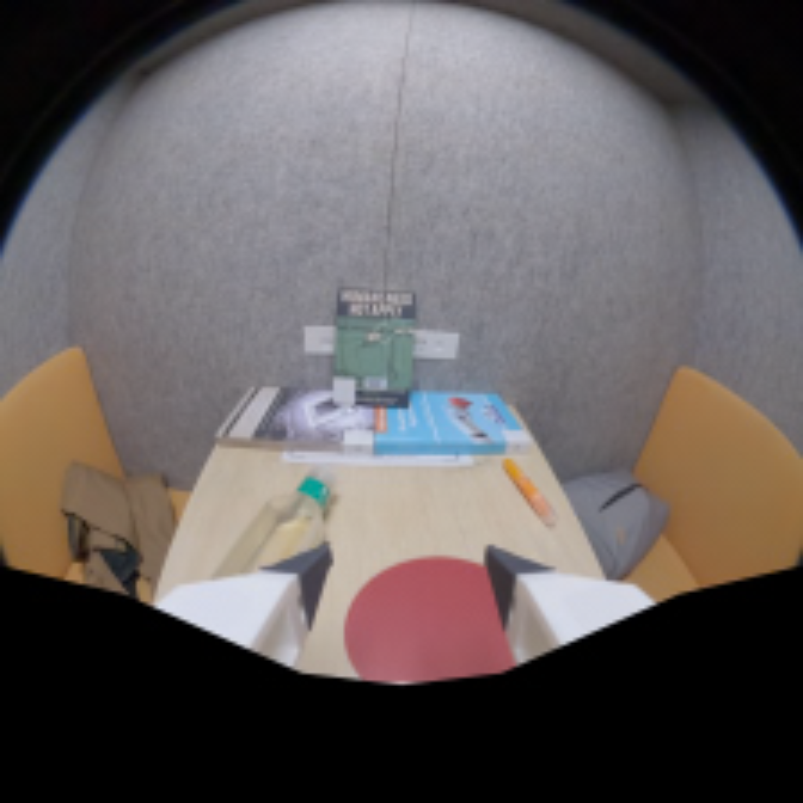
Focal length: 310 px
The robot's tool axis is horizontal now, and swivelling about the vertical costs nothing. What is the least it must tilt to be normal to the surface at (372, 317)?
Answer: 17 degrees
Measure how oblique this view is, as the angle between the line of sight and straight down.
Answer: 64 degrees
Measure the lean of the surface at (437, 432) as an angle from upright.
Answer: 88 degrees
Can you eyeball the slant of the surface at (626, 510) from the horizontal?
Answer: 12 degrees
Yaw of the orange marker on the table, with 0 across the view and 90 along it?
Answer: 74 degrees
